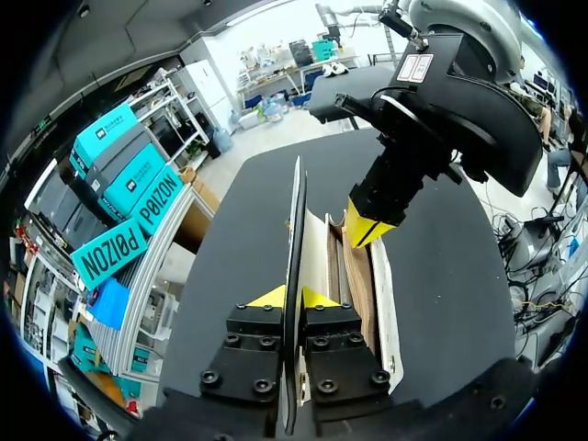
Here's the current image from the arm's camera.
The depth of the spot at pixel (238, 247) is 0.440 metres.
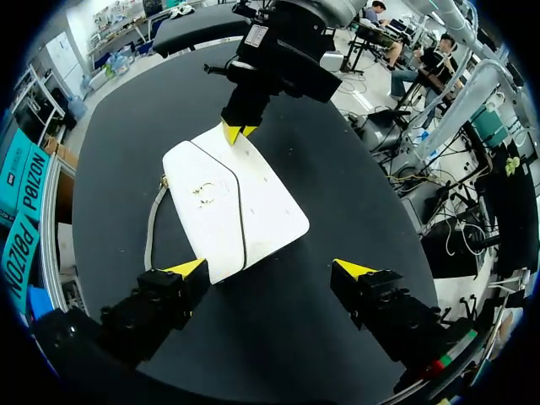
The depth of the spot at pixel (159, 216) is 0.246 metres.
